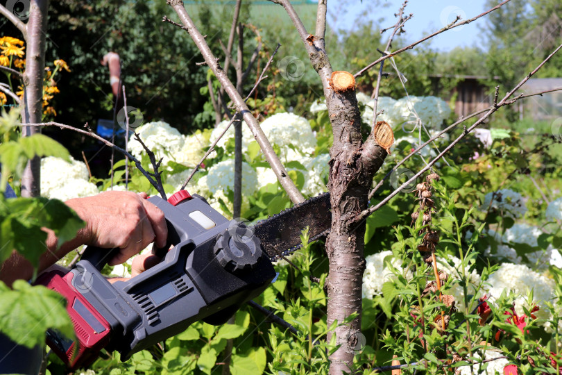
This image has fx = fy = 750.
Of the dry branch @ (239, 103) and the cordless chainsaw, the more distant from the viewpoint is the dry branch.
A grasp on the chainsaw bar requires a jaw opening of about 5.5 centimeters.
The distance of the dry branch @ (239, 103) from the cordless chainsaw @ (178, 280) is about 35.7 centimeters.
